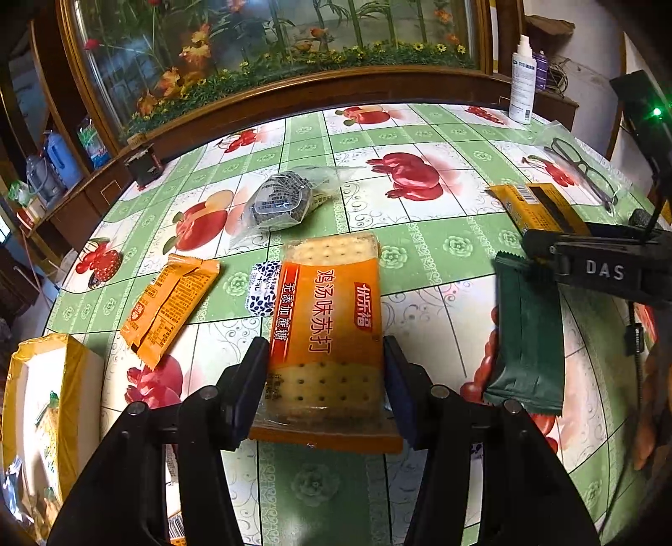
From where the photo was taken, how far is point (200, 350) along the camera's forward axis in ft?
0.47

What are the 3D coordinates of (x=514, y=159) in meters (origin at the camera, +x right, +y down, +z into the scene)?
(0.221, -0.134, 0.216)

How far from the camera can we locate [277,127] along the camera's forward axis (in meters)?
0.35

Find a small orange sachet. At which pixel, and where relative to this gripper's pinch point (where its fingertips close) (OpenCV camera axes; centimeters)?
[170,307], offset (-10.4, -1.3, 2.4)

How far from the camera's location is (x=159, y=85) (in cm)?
70.4

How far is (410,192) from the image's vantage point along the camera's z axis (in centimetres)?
20.1

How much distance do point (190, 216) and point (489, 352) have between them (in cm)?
28.0

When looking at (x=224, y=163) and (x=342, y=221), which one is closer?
(x=342, y=221)

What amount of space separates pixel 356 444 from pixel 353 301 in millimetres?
66

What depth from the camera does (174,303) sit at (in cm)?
15.6

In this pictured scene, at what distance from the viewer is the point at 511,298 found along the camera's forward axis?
0.386 ft

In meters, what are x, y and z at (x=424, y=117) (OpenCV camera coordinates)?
(0.147, -0.229, 0.305)

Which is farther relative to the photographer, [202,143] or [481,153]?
[202,143]

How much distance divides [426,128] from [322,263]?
0.27 m

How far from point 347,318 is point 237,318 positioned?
74mm

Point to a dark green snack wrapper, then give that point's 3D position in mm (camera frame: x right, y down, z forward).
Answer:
(527, 336), at (107, 32, 101)

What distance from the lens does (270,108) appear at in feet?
2.82

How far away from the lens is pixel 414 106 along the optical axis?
0.34 metres

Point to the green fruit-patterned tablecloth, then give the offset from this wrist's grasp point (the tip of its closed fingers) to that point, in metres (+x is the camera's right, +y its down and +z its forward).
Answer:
[441,244], offset (0.080, -0.056, 0.031)

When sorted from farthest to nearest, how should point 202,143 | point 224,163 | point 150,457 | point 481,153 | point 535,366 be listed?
point 202,143 > point 224,163 > point 481,153 > point 535,366 > point 150,457
